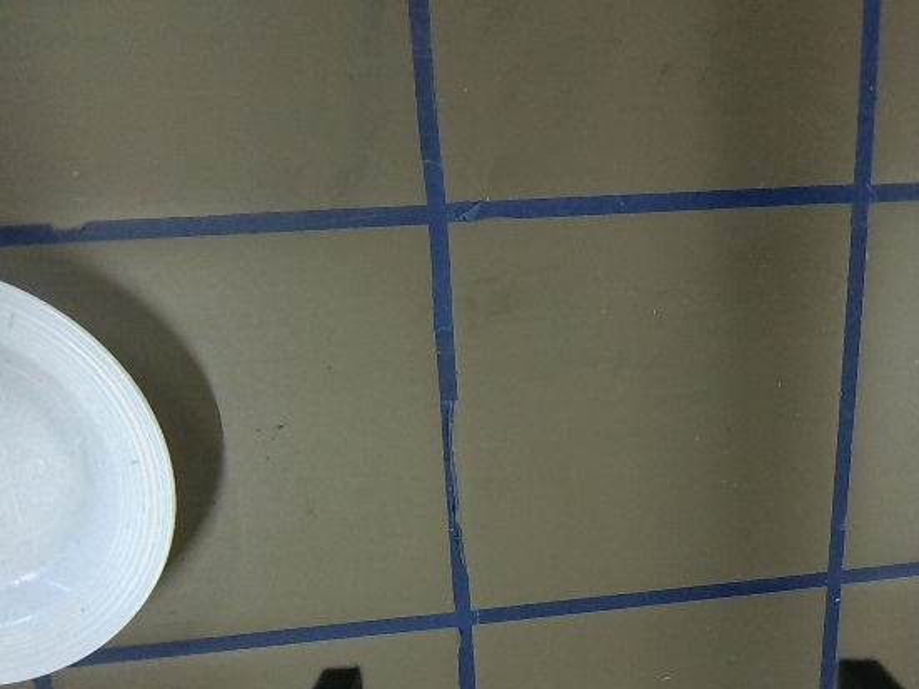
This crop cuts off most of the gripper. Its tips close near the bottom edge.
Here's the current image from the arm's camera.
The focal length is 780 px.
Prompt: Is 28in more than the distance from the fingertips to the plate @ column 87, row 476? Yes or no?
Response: Yes.

